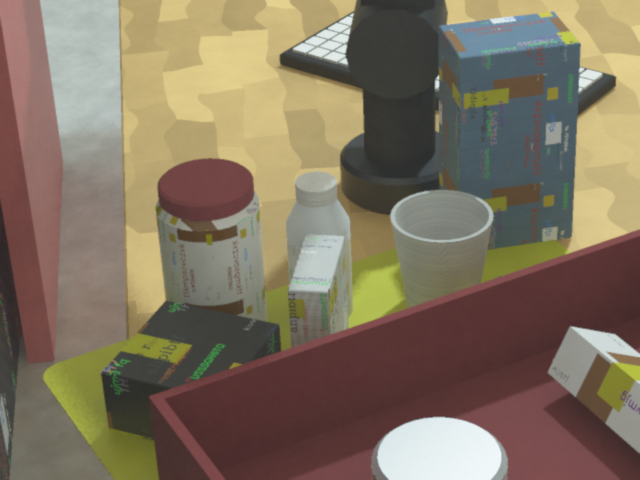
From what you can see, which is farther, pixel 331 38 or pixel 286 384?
pixel 331 38

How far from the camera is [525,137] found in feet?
4.04

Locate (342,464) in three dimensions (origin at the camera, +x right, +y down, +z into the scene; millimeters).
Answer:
(15, 147, 1054)

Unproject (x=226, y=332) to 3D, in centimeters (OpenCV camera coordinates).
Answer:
(-6.4, 6.4, 110.8)

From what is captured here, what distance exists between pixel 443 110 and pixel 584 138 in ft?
0.73

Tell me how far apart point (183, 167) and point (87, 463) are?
1.29 metres

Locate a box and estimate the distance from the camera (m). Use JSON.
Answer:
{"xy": [318, 290], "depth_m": 1.081}

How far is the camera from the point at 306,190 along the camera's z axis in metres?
1.15

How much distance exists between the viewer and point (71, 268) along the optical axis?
2.82 meters

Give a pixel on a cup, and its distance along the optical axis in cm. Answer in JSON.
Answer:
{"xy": [440, 258], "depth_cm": 115.4}

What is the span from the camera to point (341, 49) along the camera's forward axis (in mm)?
1574

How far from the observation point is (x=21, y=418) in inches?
96.86

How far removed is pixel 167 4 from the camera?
173.2 cm

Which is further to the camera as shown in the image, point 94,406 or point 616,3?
point 616,3

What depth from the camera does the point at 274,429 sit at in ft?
3.48

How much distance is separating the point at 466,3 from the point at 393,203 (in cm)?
44.8

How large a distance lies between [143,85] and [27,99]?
1032 millimetres

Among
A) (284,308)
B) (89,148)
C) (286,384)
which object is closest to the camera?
(286,384)

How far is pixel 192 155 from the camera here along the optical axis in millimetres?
1437
